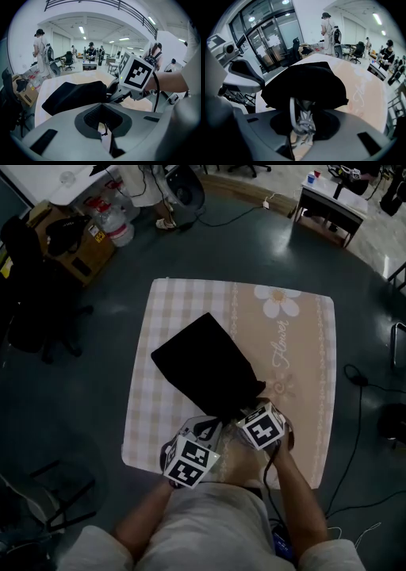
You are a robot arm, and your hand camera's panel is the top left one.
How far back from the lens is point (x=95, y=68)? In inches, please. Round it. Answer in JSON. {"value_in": 82}
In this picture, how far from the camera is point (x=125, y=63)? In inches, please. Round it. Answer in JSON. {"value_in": 4}
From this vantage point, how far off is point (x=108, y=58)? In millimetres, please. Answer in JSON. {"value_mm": 4088}
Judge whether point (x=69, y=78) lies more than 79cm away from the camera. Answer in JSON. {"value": false}
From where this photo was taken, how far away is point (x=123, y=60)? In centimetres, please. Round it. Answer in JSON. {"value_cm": 12}
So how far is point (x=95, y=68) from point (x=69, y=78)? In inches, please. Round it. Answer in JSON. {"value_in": 70}
